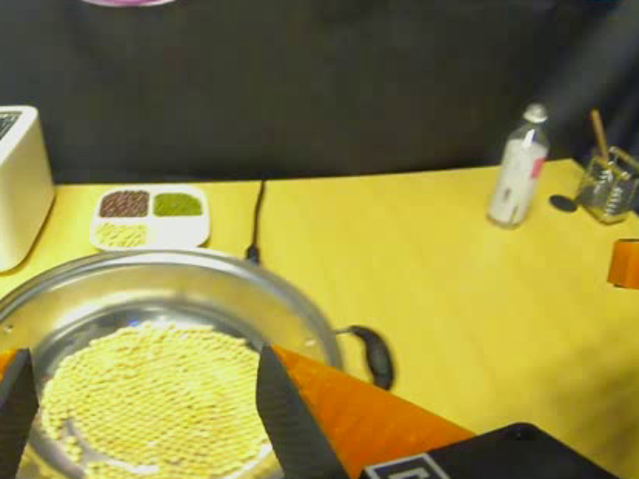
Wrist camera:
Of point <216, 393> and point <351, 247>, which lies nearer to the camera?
point <216, 393>
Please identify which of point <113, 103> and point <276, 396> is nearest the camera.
point <276, 396>
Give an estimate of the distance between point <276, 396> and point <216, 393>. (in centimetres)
26.0
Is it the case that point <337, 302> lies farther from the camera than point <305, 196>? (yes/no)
No.
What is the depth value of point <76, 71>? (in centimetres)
55.7
